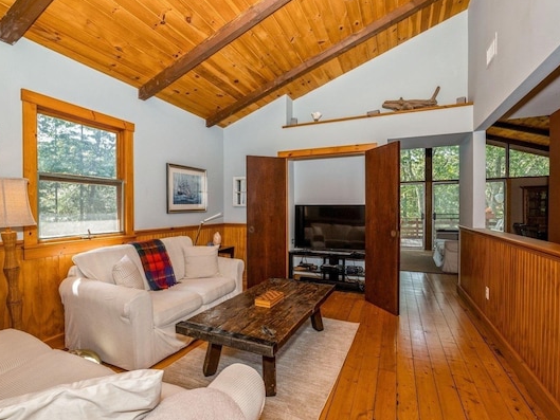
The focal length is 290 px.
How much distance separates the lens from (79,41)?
2536 mm

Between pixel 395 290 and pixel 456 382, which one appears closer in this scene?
pixel 456 382

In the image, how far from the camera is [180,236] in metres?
3.74

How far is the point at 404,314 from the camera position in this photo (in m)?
3.37

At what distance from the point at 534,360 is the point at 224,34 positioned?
365 centimetres

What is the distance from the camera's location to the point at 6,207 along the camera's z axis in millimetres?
1876

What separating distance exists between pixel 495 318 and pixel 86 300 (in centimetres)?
356

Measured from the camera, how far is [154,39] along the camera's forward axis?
9.06 feet

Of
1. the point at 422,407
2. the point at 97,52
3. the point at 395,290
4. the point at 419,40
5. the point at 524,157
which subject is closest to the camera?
the point at 422,407

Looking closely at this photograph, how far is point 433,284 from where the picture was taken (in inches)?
182

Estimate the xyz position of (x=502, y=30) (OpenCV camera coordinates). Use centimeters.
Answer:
(194, -157, 257)

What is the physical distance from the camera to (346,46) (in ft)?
12.3

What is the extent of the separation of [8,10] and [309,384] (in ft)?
11.5

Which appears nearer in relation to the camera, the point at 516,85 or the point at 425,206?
the point at 516,85

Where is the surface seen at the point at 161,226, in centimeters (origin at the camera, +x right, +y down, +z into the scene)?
(-157, 23, 378)

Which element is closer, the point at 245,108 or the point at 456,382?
the point at 456,382

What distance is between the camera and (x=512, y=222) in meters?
6.25

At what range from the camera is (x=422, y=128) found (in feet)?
12.9

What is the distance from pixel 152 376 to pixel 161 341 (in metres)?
1.63

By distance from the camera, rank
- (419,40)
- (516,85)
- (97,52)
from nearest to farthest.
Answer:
(516,85)
(97,52)
(419,40)

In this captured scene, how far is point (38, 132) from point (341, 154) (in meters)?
3.75

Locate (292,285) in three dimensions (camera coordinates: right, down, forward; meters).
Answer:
(0.13, 0.78, 2.98)

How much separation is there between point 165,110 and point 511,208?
717 cm
